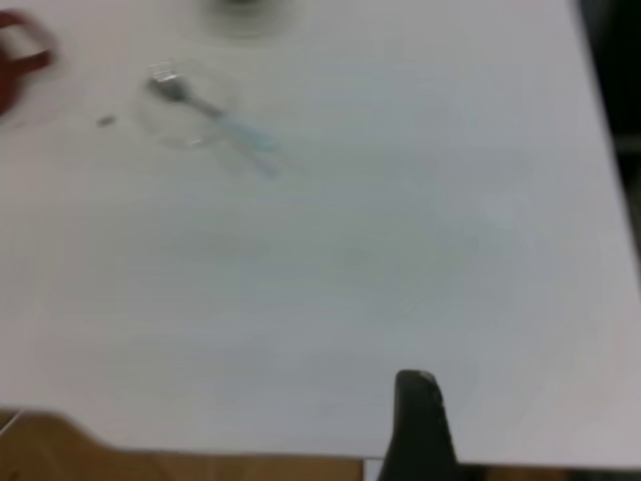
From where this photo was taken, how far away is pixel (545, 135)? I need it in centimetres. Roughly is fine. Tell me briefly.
Measured from the camera, pixel (545, 135) is 54 cm away.
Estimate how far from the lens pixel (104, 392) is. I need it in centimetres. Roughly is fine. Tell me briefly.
The z-distance from the camera to pixel (104, 392) is 44 cm.
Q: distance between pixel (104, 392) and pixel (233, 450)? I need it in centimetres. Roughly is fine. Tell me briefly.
Taking depth into account, pixel (104, 392) and pixel (233, 450) are 10 cm apart.
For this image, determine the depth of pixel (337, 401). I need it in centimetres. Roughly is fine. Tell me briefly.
From the viewpoint of this photo, pixel (337, 401) is 44 cm away.
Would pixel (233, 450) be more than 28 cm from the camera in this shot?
yes
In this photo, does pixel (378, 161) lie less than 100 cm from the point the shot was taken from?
yes
